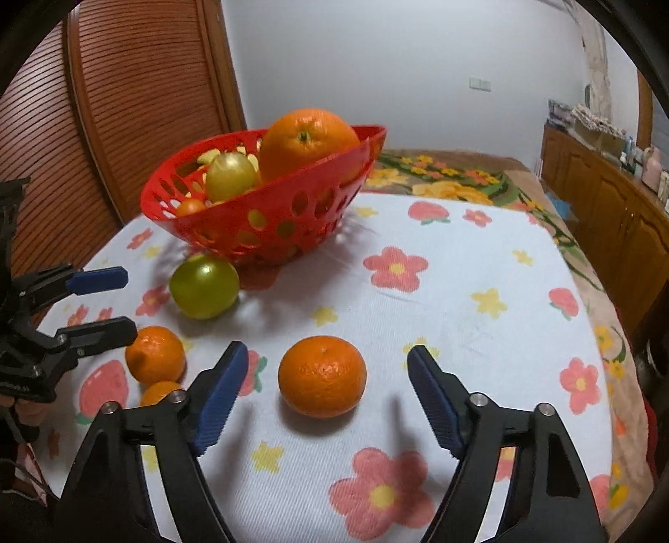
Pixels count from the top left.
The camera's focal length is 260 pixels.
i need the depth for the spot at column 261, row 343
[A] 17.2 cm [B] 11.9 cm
A
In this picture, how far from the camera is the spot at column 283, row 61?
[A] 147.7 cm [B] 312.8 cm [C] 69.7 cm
A
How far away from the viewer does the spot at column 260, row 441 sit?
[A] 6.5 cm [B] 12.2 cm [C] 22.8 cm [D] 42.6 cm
B
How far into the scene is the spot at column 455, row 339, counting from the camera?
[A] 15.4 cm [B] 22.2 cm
A
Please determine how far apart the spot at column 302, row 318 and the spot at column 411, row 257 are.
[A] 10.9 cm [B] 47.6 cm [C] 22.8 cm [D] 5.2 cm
A
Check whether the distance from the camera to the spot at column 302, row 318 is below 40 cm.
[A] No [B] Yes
B
